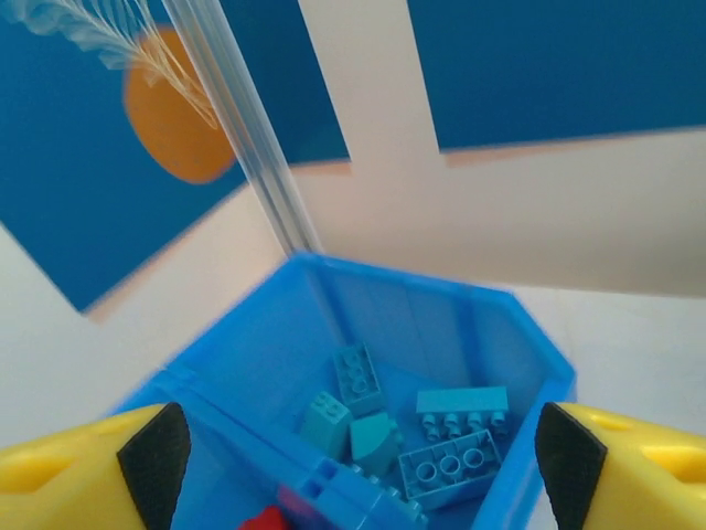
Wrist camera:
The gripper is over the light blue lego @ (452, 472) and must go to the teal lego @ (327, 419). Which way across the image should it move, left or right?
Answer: left
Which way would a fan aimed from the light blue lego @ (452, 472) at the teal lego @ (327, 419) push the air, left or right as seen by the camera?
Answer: left
